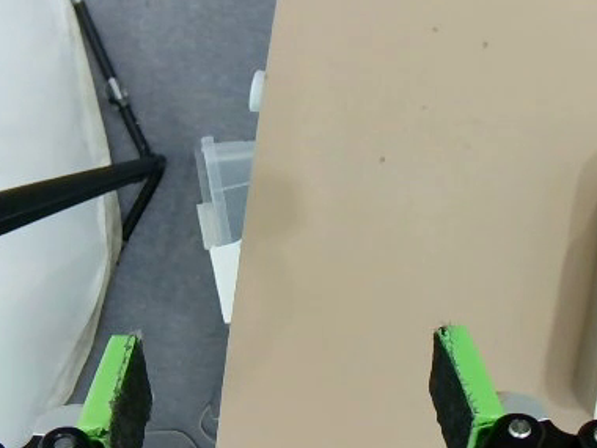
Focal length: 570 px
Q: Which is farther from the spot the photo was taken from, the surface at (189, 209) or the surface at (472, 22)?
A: The surface at (189, 209)
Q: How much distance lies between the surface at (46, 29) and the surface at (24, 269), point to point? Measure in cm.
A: 51.0cm
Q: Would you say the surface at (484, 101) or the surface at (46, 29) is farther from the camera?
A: The surface at (46, 29)
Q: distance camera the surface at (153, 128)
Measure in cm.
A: 121.9cm
